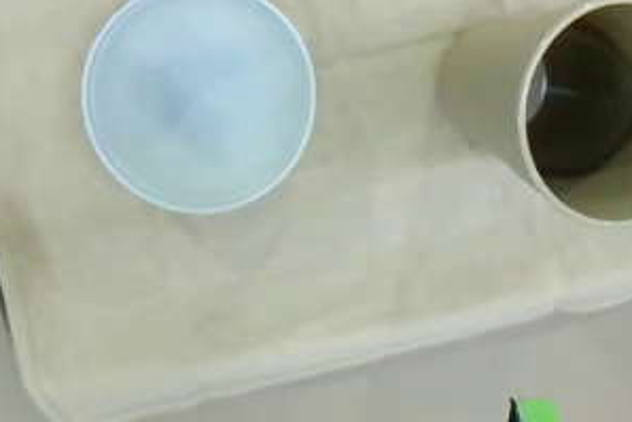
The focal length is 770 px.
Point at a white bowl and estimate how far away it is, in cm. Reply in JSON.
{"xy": [196, 94], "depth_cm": 40.7}
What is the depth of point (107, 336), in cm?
43.6
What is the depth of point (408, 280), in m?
0.457
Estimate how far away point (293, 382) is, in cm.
47.0
